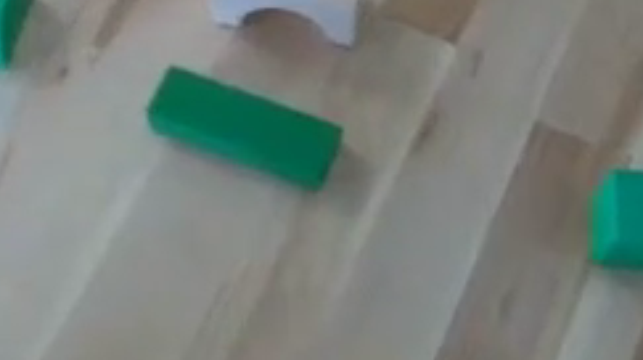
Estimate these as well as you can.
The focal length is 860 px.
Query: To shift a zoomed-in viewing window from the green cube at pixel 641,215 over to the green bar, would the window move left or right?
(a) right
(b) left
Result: b
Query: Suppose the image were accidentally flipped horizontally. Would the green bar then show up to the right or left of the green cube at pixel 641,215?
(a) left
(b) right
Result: b
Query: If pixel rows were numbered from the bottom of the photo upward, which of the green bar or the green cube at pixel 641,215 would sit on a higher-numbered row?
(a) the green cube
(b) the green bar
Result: b
